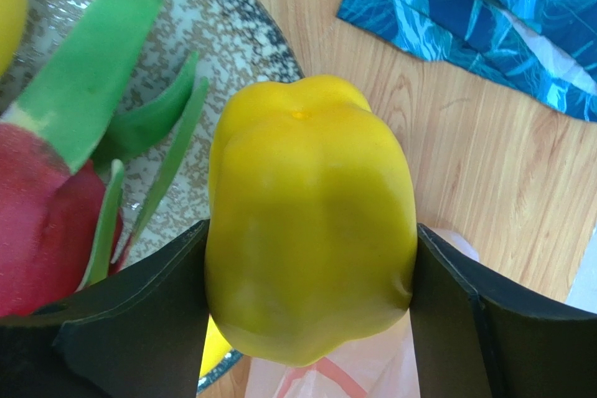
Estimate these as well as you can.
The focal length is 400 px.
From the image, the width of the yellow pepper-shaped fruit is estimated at 0.060 m.
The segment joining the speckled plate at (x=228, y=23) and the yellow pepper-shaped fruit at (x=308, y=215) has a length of 0.112 m.
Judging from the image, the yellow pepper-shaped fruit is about 0.092 m long.
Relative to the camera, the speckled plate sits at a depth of 0.178 m.
